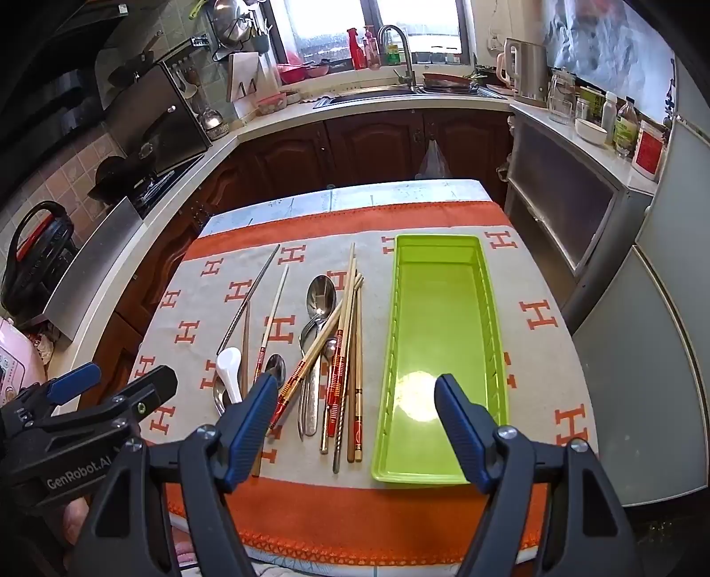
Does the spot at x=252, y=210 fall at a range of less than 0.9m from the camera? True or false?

true

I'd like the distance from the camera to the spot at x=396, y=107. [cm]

about 77.6cm

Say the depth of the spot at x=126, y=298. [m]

about 0.426m

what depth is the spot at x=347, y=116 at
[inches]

about 32.1in

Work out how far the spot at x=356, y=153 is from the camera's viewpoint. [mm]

about 940mm

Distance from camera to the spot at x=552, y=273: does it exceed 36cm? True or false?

true

